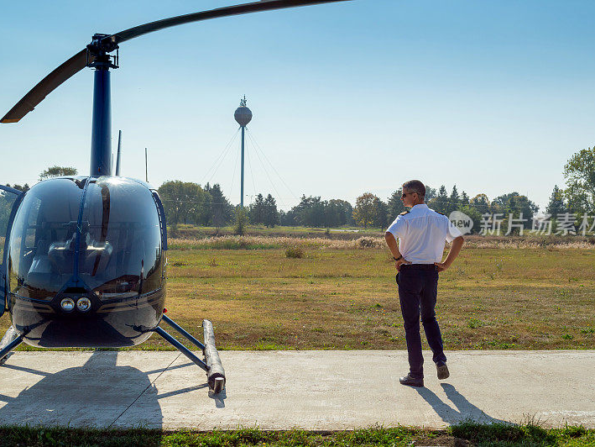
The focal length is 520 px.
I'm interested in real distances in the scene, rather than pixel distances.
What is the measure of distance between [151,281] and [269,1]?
272 centimetres

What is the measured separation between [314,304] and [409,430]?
28.3 feet

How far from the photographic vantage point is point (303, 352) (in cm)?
683

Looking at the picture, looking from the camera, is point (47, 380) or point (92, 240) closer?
point (92, 240)

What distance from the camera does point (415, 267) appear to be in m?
5.27

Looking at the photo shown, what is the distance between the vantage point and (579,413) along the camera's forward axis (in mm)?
4607

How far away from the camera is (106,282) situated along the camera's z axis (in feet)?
14.4

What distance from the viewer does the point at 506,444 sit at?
3.93 meters

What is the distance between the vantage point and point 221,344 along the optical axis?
797 centimetres

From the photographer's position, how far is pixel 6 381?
5.55 meters

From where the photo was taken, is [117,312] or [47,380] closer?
[117,312]

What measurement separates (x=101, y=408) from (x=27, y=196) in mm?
2108

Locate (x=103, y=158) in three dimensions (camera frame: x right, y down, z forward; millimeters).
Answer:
(-2327, -780, 6291)

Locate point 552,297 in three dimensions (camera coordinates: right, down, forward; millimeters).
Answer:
(6914, 1992, 14170)

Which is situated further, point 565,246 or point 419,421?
point 565,246

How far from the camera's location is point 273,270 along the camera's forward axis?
24.2 meters

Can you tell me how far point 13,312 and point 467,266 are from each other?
24549 millimetres

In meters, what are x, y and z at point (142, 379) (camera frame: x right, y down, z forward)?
(-1.67, 1.68, 5.65)

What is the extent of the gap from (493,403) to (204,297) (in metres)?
10.3

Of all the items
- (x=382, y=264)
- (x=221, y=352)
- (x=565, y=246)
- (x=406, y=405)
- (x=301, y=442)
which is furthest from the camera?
(x=565, y=246)

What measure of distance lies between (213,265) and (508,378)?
21851mm

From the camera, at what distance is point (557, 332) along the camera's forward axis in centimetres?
896

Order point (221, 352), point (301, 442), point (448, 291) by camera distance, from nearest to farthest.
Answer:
point (301, 442), point (221, 352), point (448, 291)
